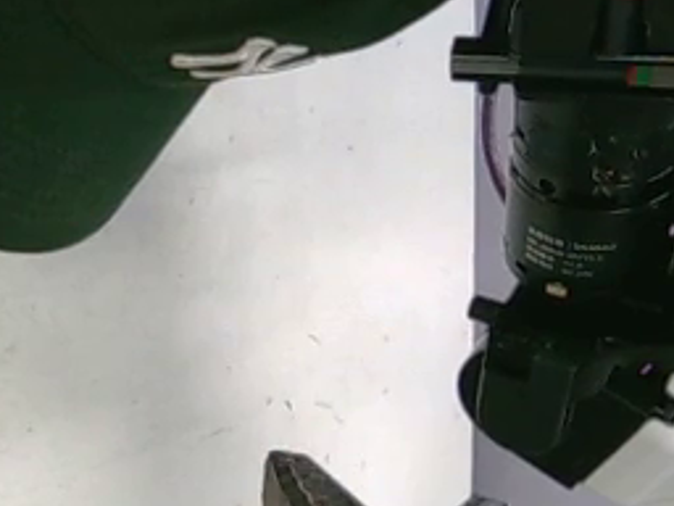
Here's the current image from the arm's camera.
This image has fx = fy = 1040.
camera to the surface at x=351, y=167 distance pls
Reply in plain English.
That's 674 mm.

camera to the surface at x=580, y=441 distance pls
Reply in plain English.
That's 414 mm.

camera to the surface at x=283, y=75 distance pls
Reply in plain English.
That's 600 mm.

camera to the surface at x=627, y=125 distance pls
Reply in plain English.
That's 334 mm.

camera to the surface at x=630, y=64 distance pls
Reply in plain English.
That's 297 mm.

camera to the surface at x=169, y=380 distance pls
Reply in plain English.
That's 523 mm.

